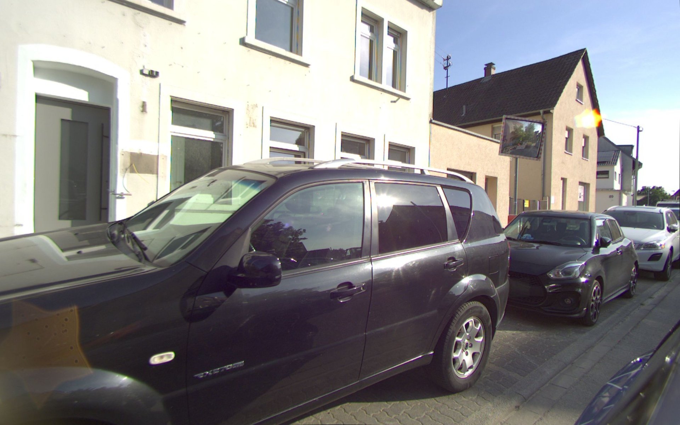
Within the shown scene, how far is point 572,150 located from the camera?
750 inches

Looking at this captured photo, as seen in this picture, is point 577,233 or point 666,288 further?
point 666,288

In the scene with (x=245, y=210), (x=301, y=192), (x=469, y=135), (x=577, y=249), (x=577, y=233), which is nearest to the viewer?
(x=245, y=210)

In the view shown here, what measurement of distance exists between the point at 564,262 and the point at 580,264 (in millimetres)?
190

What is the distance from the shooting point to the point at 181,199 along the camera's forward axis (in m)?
2.26

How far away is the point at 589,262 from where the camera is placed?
4.65 m

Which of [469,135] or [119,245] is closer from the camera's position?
[119,245]

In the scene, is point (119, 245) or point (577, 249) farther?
point (577, 249)

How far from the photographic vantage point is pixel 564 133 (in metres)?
18.1

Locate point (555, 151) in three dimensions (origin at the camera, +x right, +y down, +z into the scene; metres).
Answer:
(10.93, -2.72, 17.45)

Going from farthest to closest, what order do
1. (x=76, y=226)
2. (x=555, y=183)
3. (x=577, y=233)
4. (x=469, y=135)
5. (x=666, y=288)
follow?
(x=555, y=183), (x=469, y=135), (x=666, y=288), (x=577, y=233), (x=76, y=226)

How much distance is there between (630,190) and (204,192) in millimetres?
39566

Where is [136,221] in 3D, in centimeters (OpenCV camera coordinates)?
(-129, 8, 228)

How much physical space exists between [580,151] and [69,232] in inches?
933

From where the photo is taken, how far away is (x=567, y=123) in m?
18.4

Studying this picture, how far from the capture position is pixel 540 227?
6629mm

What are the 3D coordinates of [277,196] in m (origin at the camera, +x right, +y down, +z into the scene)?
(-0.31, -0.06, 1.85)

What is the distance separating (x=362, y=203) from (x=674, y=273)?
9.53 meters

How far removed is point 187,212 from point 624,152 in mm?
47577

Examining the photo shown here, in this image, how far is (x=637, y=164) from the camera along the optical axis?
131ft

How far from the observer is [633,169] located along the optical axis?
121 feet

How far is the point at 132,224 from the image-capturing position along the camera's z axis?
2.29 meters

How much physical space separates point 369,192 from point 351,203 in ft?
0.45
